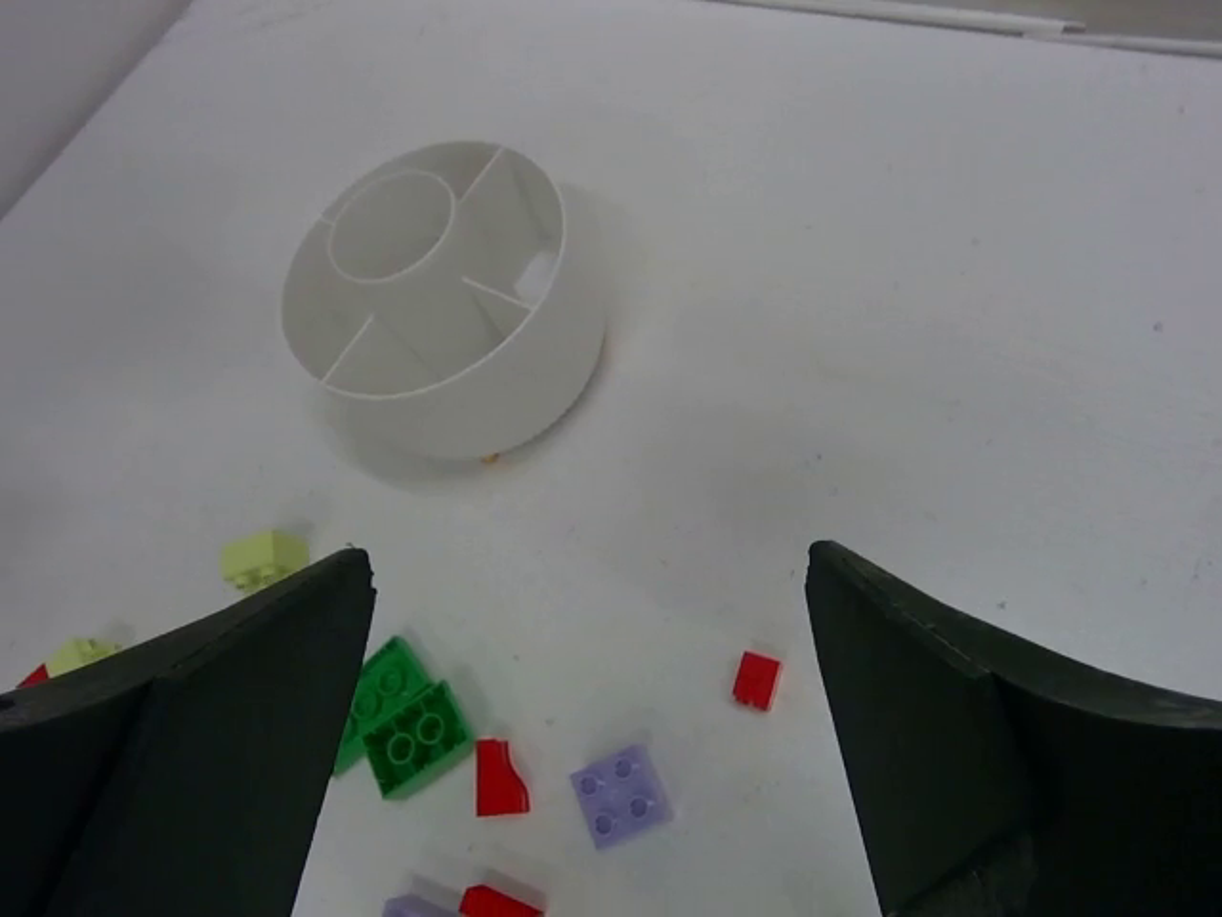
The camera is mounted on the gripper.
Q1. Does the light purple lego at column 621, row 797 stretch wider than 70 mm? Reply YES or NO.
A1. NO

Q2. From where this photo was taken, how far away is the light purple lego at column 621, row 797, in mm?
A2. It's roughly 323 mm from the lens.

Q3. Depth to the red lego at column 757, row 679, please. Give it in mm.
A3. I'd say 316 mm.

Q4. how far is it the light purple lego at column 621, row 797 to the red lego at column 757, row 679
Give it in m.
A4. Somewhere around 0.078 m.

